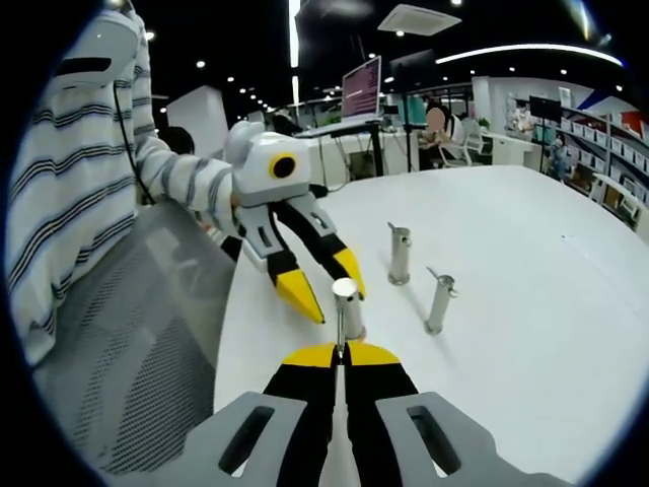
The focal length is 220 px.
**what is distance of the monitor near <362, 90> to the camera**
64.1 cm

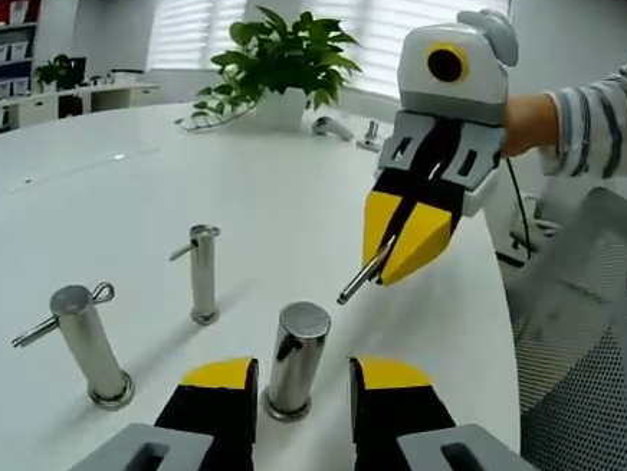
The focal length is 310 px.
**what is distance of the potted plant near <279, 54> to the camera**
67.7 cm

